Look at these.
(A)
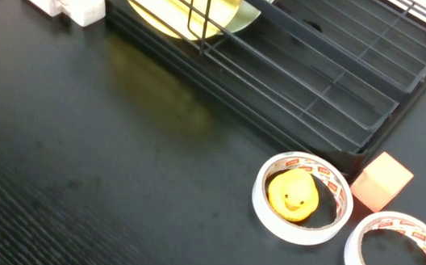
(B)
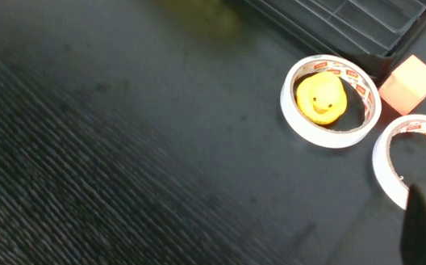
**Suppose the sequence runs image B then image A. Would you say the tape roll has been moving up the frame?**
no

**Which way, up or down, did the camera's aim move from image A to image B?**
down

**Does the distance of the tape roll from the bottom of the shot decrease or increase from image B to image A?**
decrease

